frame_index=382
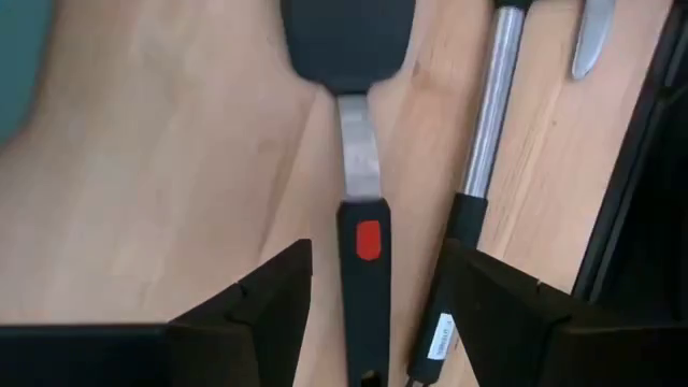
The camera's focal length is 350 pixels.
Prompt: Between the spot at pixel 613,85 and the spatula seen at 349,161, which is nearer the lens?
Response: spatula seen at 349,161

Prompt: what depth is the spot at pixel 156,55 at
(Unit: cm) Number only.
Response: 17.1

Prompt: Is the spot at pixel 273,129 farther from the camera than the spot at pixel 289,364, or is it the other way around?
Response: spot at pixel 273,129

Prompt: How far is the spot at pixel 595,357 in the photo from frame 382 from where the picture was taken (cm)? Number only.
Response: 4.9

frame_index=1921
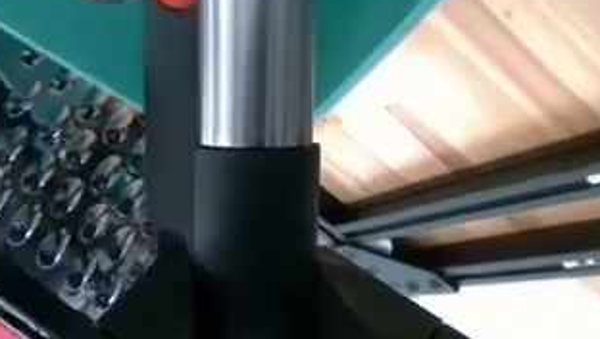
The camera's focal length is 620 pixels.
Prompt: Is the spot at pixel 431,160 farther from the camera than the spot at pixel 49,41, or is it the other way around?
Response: spot at pixel 431,160

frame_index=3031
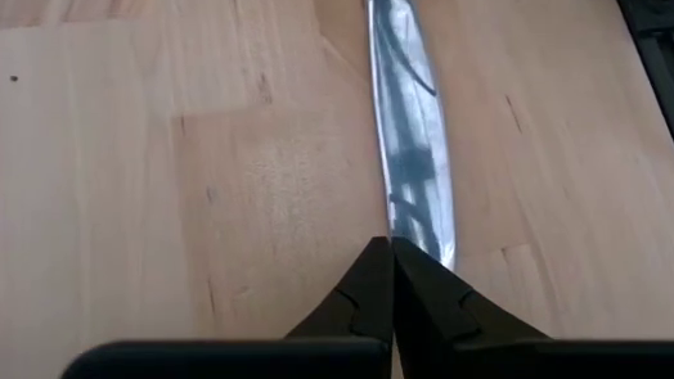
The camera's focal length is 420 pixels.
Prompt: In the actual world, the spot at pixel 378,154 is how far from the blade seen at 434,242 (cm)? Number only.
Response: 2.9

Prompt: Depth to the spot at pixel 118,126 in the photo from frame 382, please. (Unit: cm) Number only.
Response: 16.9

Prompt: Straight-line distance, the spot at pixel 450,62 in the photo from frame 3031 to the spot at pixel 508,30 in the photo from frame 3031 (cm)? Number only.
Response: 2.4

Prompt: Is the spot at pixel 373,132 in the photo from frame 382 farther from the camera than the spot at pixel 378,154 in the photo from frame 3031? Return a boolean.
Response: True

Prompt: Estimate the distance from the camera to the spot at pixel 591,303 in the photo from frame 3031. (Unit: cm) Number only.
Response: 11.2

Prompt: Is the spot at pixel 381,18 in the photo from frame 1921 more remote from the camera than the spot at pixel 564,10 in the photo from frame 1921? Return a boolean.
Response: False

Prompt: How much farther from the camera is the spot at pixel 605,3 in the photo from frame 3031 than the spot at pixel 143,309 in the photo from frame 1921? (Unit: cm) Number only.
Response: 5.8

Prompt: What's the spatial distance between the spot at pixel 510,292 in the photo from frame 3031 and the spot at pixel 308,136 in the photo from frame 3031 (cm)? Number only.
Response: 7.0

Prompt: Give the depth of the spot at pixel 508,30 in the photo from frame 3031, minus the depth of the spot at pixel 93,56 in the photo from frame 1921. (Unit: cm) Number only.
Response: -5.0

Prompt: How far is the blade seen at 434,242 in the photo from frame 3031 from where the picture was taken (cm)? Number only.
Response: 11.0

